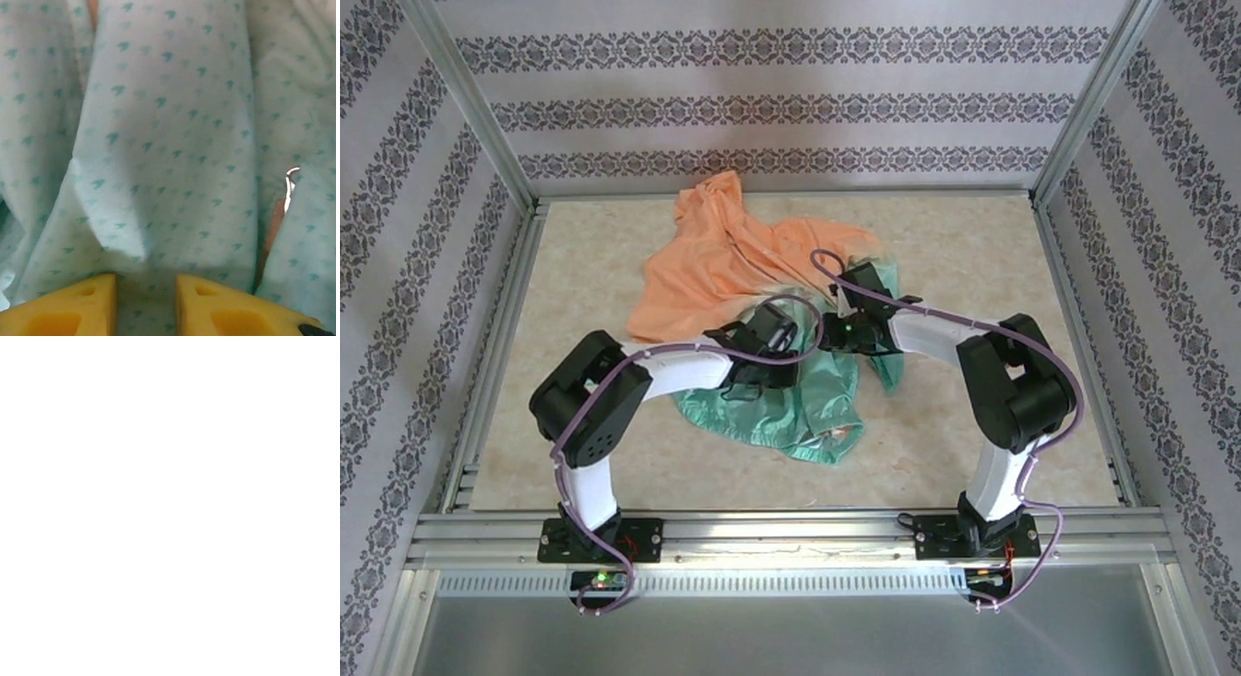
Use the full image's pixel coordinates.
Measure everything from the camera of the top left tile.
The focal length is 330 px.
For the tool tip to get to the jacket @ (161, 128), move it 0.4 centimetres right, 4.4 centimetres up and 1.1 centimetres forward.
